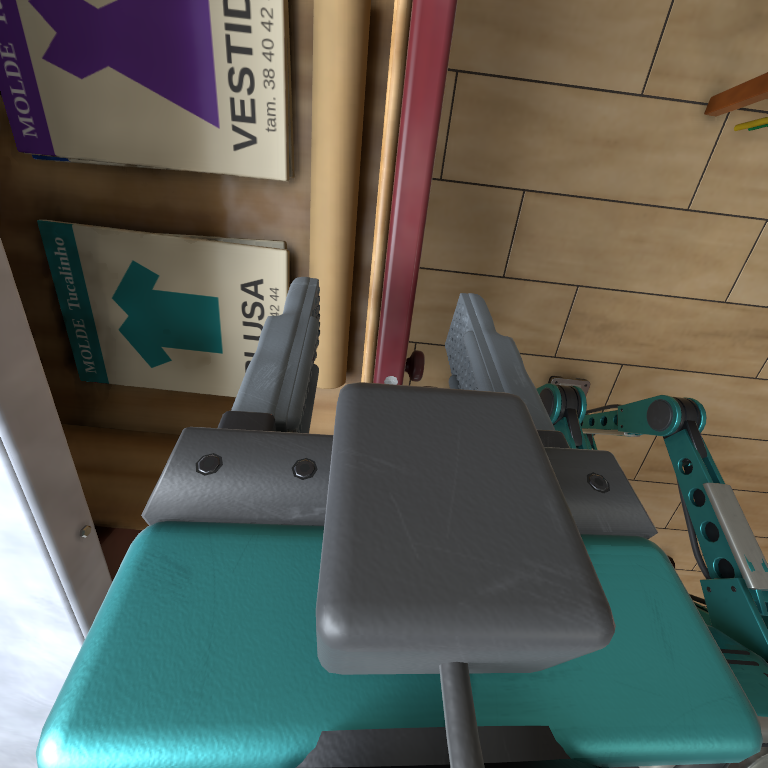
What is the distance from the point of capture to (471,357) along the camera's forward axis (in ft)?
0.395

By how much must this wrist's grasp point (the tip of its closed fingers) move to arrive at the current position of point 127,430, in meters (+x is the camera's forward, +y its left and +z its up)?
(0.249, 0.294, -0.084)

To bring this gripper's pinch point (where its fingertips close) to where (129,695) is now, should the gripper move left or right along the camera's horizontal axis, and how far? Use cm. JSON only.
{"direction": "left", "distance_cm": 3.2}

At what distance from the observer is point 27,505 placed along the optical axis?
0.653 ft

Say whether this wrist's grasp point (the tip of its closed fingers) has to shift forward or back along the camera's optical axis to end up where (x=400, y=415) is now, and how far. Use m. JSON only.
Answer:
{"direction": "back", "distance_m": 0.103}

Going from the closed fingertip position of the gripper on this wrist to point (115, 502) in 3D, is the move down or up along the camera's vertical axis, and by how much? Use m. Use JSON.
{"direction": "down", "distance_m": 0.135}

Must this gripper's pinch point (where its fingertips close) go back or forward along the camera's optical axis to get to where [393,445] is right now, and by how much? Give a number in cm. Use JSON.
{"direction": "back", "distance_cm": 10.7}

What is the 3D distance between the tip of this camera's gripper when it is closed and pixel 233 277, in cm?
21.8

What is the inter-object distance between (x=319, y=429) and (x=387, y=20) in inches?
13.94

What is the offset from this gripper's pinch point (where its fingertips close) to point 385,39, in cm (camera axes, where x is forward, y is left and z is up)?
(10.4, 0.0, 22.1)

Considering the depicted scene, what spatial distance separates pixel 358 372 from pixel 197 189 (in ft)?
0.703

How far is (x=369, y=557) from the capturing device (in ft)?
0.123

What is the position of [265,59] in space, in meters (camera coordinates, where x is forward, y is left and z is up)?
(0.251, 0.084, 0.230)

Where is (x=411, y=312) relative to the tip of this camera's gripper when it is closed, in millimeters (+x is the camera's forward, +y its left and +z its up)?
(39, -14, 9)

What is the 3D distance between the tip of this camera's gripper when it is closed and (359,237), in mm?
191

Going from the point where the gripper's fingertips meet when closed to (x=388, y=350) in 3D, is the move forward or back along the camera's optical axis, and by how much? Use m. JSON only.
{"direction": "forward", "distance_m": 0.047}

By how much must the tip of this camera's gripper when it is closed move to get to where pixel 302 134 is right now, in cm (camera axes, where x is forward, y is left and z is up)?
(12.9, 6.7, 16.9)

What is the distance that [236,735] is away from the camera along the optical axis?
42 mm

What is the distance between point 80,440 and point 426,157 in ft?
1.443

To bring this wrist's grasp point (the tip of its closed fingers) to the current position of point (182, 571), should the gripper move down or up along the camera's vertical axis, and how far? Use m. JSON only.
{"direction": "down", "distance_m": 0.059}
